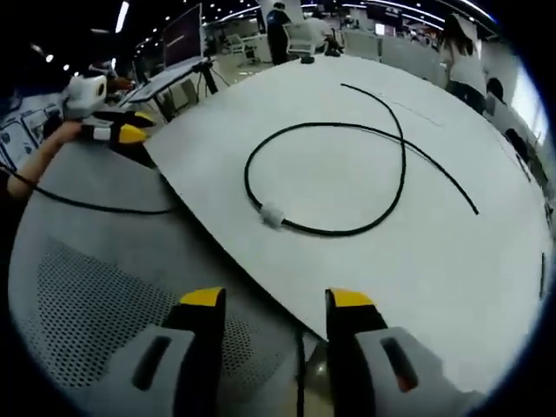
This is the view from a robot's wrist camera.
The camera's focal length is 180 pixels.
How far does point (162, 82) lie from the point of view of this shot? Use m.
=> 0.41 meters.
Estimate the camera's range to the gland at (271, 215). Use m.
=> 0.23 meters.
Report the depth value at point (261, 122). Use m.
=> 0.38 meters.
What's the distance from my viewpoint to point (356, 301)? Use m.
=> 0.08 meters.
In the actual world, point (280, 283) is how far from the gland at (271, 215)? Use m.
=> 0.08 meters.
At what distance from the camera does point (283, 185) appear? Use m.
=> 0.27 meters.
